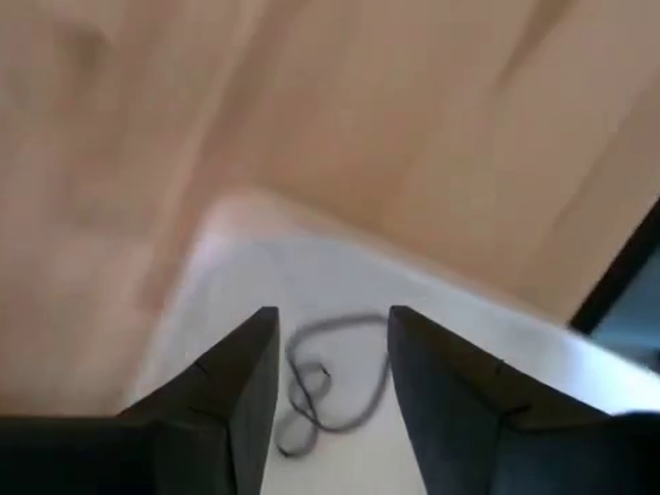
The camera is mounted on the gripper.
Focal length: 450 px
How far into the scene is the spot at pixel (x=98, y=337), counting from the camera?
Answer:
About 195 millimetres
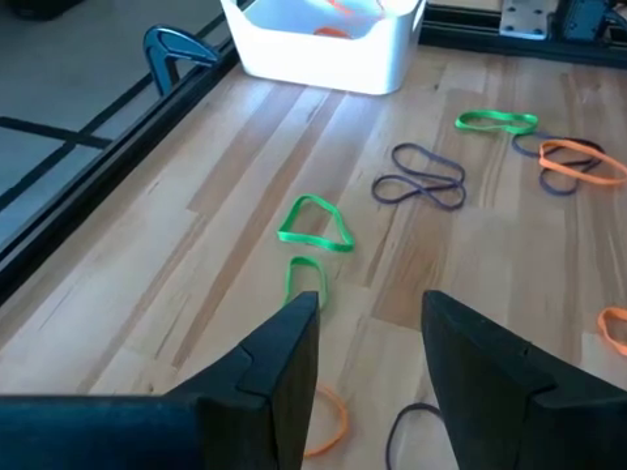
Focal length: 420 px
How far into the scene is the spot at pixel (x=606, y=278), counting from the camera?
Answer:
About 268 millimetres
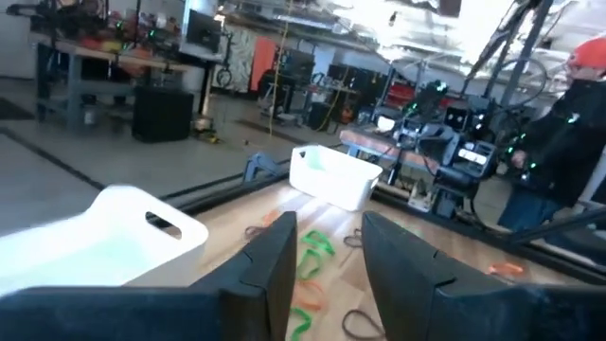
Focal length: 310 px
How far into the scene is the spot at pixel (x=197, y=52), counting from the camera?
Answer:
About 3980 millimetres
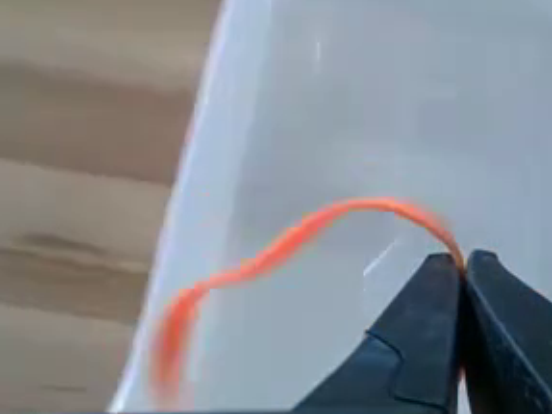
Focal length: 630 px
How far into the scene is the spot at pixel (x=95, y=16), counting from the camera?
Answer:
About 231 millimetres
